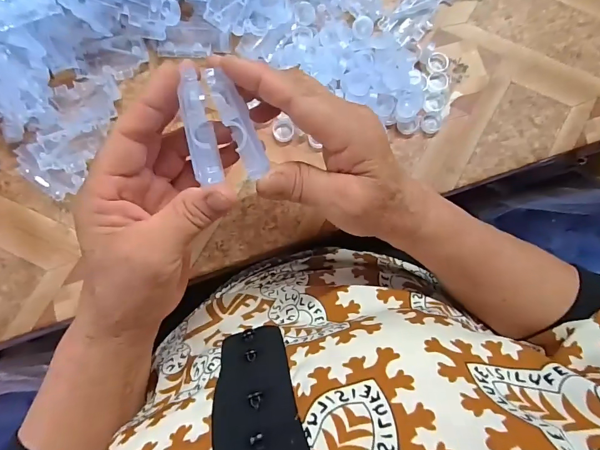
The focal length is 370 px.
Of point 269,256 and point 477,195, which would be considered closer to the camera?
point 269,256

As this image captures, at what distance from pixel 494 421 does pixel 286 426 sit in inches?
3.77

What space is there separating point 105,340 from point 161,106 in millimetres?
141

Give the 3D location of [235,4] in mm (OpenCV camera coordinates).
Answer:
(-60, -210, 349)

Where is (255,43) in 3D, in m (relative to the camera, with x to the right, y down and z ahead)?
(-0.044, -0.180, 0.363)

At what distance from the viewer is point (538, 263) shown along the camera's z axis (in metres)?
0.288

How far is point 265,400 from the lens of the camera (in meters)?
0.203

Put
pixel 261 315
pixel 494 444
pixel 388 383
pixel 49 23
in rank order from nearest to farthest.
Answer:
pixel 494 444
pixel 388 383
pixel 261 315
pixel 49 23

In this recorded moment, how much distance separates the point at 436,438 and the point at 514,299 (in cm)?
16.0

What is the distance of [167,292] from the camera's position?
8.93 inches

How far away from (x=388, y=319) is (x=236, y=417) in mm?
101

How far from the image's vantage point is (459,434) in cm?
16.6

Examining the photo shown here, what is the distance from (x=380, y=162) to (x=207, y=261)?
19.9 centimetres

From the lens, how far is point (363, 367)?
0.647 feet

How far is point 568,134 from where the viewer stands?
14.14 inches

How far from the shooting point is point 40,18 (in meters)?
0.326

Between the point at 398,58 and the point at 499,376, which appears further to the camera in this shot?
the point at 398,58

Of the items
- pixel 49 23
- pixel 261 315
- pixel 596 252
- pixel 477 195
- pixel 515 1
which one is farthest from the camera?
pixel 596 252

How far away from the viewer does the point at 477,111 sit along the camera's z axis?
36.5 cm

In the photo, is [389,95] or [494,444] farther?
[389,95]

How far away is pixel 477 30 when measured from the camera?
1.226 feet

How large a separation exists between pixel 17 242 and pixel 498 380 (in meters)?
0.397

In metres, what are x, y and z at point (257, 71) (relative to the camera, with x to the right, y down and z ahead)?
(-0.023, -0.085, 0.204)
